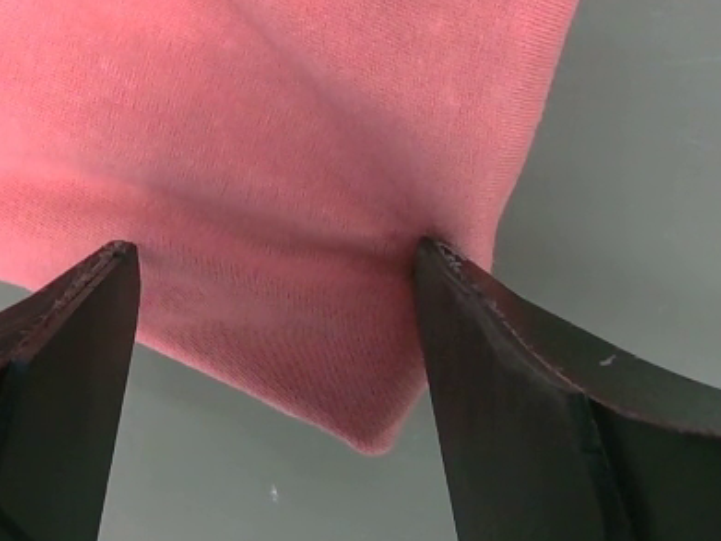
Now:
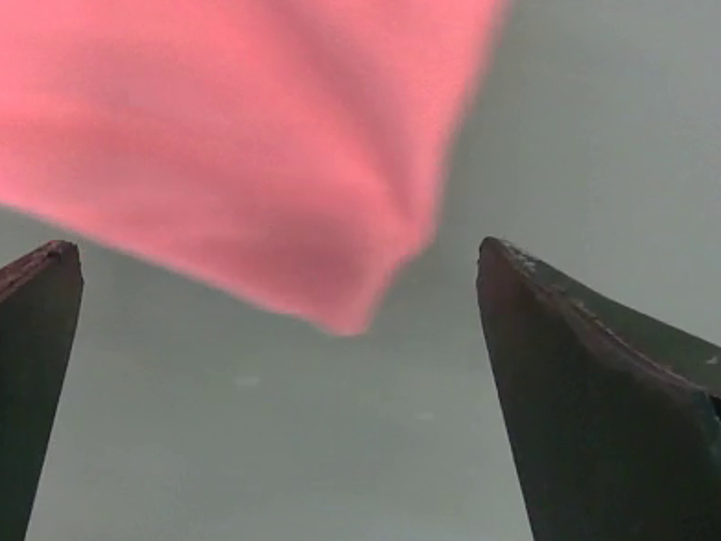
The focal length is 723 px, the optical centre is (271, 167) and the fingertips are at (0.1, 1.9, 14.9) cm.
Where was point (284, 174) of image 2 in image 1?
[293, 251]
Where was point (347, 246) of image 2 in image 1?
[369, 342]
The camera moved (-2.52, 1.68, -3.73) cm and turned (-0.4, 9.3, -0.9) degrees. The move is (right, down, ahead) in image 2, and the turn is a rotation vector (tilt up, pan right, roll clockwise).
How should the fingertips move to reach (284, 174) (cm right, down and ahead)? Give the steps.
In image 1: (293, 251)
Lens distortion: small
Corrected for the turn = (293, 251) rotated by (0.4, -9.3, 0.9) degrees = (174, 246)
Shift in x = 174 − 284 = -110 px
Pixels from centre = 174 − 271 = -97 px
Depth = (focal length × move right − pixels from centre × move ahead) ÷ shift = (723 × (-2.52) − (-97) × (-3.73)) ÷ (-110) = (-1821.96 − 361.81) ÷ (-110) = -2183.77 ÷ (-110) = 19.9 cm
Right of the camera = (x − centre x) × depth ÷ focal length = (284 − 271) × 19.9 ÷ 723 = 0.4 cm
Down from the camera = (y − centre y) × depth ÷ focal length = (174 − 167) × 19.9 ÷ 723 = 0.2 cm
From the fingertips = (right, down, depth) − fingertips = (0.4, 0.2, 19.9) − (0.1, 1.9, 14.9) = (0.3, -1.7, 5.0) cm
Between the fingers? no
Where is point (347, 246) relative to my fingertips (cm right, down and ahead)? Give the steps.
In image 1: (369, 342)
Lens distortion: small
Corrected for the turn = (369, 342) rotated by (0.4, -9.3, 0.9) degrees = (248, 336)
Shift in x = 248 − 347 = -99 px
Pixels from centre = 248 − 271 = -23 px
Depth = (focal length × move right − pixels from centre × move ahead) ÷ shift = (723 × (-2.52) − (-23) × (-3.73)) ÷ (-99) = (-1821.96 − 85.79) ÷ (-99) = -1907.75 ÷ (-99) = 19.3 cm
Right of the camera = (x − centre x) × depth ÷ focal length = (347 − 271) × 19.3 ÷ 723 = 2.0 cm
Down from the camera = (y − centre y) × depth ÷ focal length = (246 − 167) × 19.3 ÷ 723 = 2.1 cm
From the fingertips = (right, down, depth) − fingertips = (2.0, 2.1, 19.3) − (0.1, 1.9, 14.9) = (1.9, 0.2, 4.4) cm
Between the fingers? no
